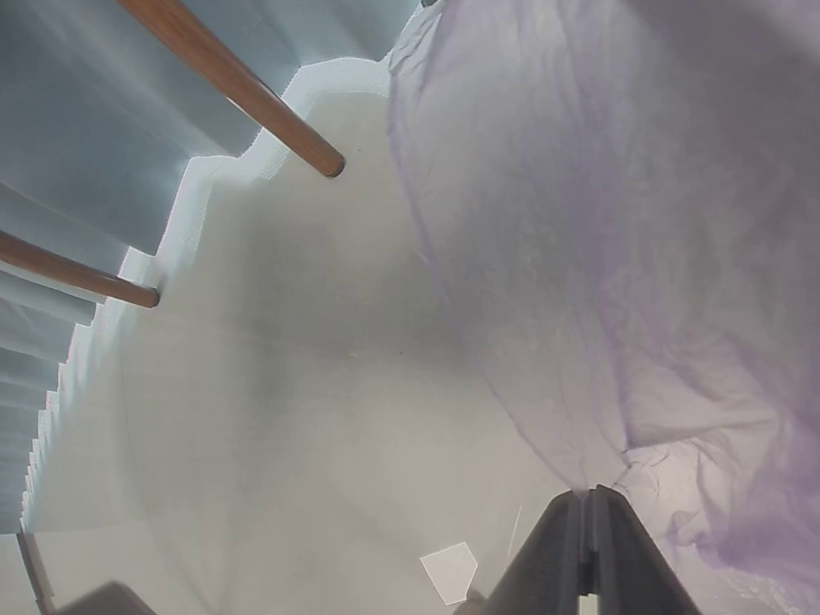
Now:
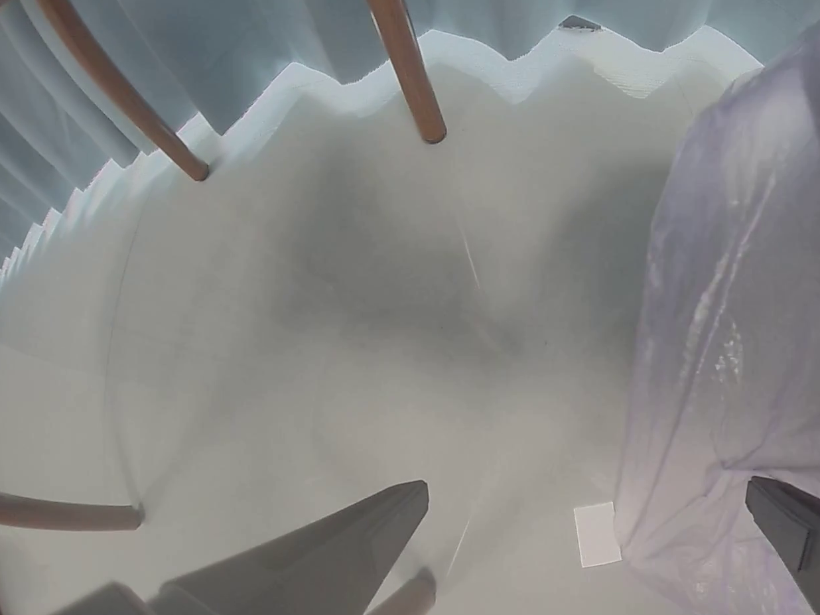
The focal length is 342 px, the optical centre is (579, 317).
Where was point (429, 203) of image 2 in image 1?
[352, 234]
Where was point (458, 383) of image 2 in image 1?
[438, 400]
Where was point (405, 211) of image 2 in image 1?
[333, 252]
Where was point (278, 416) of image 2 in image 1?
[297, 493]
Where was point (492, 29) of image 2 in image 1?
[351, 40]
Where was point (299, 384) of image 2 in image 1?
[302, 455]
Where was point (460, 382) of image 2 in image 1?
[439, 398]
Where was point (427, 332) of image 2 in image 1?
[392, 360]
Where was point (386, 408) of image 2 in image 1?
[383, 448]
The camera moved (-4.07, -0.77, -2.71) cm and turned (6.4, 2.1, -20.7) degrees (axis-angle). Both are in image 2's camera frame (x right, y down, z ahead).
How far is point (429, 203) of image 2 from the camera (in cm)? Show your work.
Match in image 1: (352, 234)
Lens distortion: too large to triangulate
Depth by eye ~ 31.5 cm
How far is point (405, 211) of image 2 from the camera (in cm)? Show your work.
Match in image 1: (333, 252)
Lens distortion: too large to triangulate
Depth by eye ~ 31.1 cm
